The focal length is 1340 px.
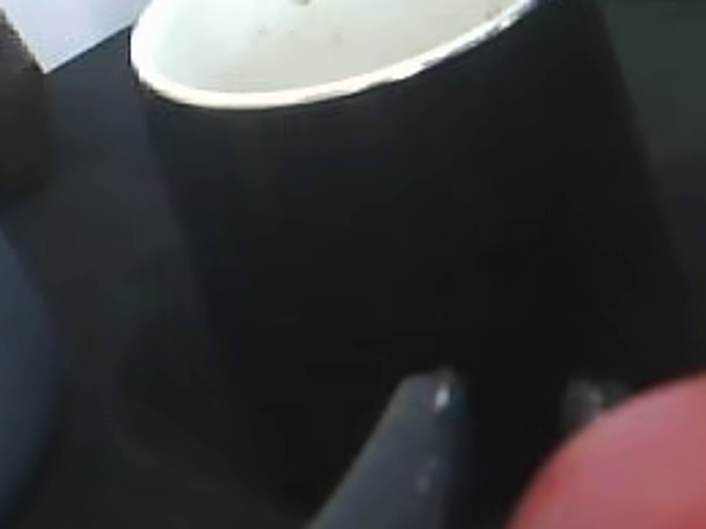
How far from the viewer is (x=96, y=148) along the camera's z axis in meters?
0.385

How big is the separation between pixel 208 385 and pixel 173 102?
0.084 m

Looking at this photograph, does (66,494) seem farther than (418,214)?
Yes

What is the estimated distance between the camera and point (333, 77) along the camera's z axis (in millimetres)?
267

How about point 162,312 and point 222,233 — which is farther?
point 162,312

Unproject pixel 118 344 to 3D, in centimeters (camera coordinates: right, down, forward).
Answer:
(-5.1, 1.7, 30.3)

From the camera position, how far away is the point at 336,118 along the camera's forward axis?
0.648 feet

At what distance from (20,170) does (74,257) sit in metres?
0.045

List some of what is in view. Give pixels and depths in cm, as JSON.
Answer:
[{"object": "black mug", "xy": [374, 134], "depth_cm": 19.8}]

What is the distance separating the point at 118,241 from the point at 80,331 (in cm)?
3.5

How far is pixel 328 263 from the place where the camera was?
209mm

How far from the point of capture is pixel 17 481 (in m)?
0.264

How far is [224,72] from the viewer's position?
0.817 feet

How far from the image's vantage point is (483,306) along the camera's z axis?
21.1cm

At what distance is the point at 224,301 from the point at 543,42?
69 millimetres

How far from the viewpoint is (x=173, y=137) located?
0.217 meters

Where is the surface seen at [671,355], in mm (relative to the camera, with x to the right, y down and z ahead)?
(58, 17, 242)
